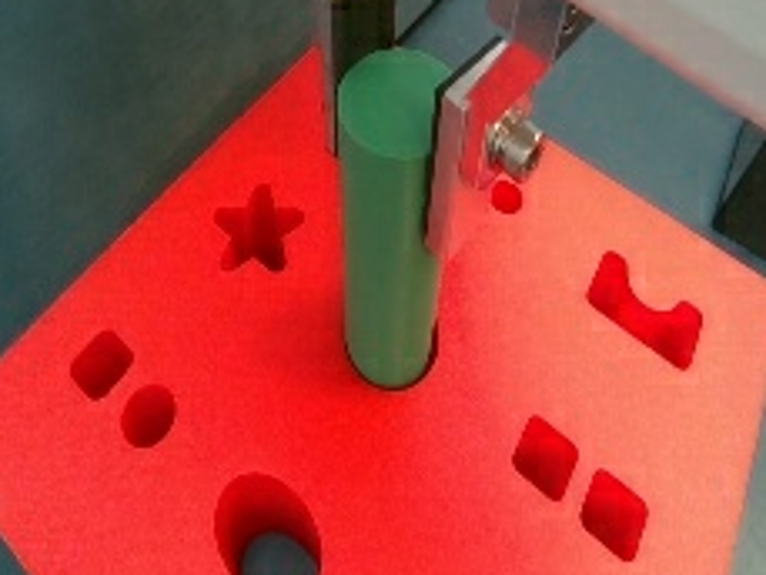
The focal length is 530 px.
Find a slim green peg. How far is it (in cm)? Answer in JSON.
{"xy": [396, 239], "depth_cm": 13.9}
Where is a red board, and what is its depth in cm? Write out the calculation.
Location: (717, 519)
Opposite edges: (21, 337), (744, 491)
Size in the image = √((744 − 21)² + (491 − 337)²) = 739 px
Actual size ≈ 25.7 cm
Depth = focal length × actual size ÷ size in the image = 530 × 25.7 ÷ 739 = 18.4 cm
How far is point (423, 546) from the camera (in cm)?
16.3
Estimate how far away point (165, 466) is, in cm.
17.1
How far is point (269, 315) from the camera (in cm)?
19.9
